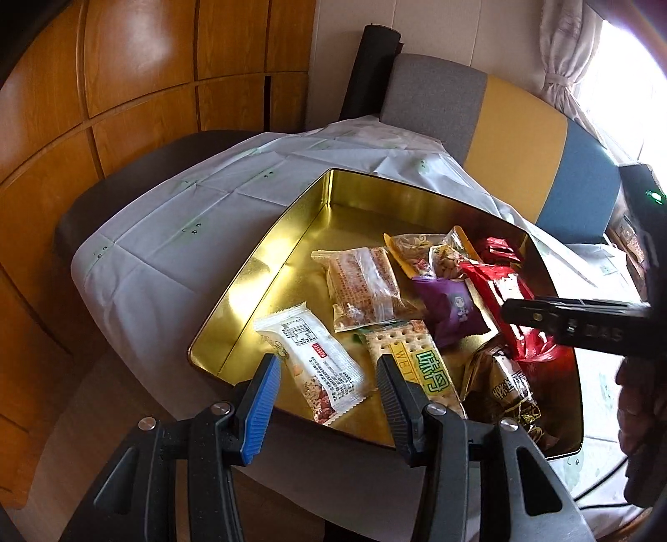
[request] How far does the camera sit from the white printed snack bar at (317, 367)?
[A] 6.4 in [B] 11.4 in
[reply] A
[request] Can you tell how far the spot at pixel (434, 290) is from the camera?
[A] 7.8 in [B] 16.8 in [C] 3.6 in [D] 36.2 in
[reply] A
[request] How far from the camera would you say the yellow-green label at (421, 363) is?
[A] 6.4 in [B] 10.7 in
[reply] A
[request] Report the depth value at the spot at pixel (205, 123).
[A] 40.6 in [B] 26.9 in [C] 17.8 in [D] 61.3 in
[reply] B
